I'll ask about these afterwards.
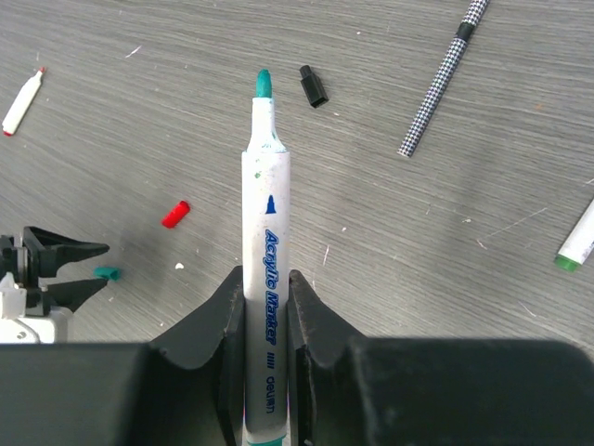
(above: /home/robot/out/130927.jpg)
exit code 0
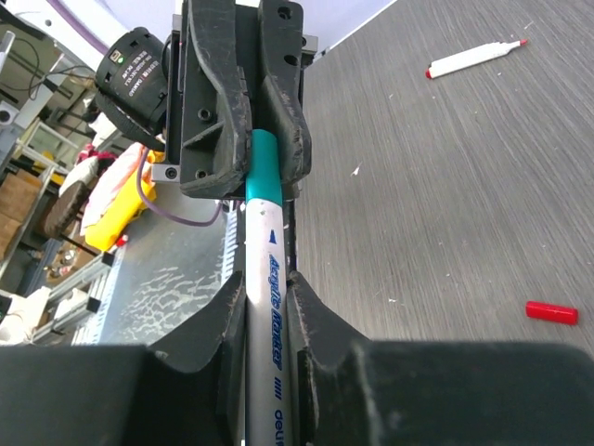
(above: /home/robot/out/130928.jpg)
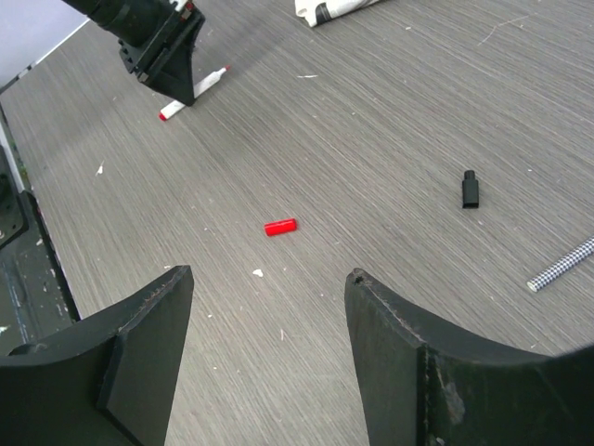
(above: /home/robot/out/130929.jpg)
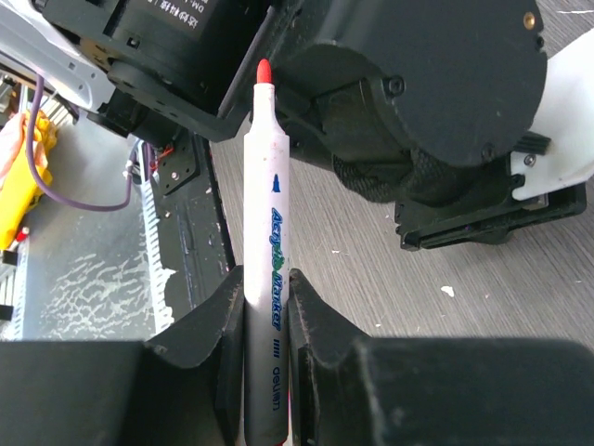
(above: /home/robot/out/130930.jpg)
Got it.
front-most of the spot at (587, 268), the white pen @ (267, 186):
The white pen @ (267, 186).
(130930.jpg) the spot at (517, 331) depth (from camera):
0.283 m.
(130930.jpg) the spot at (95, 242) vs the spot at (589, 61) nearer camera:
The spot at (589, 61).
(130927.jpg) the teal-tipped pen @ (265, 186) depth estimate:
0.102 m.
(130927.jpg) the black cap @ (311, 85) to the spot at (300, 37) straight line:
0.051 m.
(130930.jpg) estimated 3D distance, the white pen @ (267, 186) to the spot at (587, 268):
0.259 m.
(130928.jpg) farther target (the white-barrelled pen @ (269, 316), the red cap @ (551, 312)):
The red cap.
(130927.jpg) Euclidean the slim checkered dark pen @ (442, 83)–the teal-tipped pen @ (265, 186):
0.226 m.
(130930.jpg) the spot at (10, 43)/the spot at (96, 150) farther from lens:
The spot at (96, 150).
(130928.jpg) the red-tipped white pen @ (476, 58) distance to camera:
0.480 m.
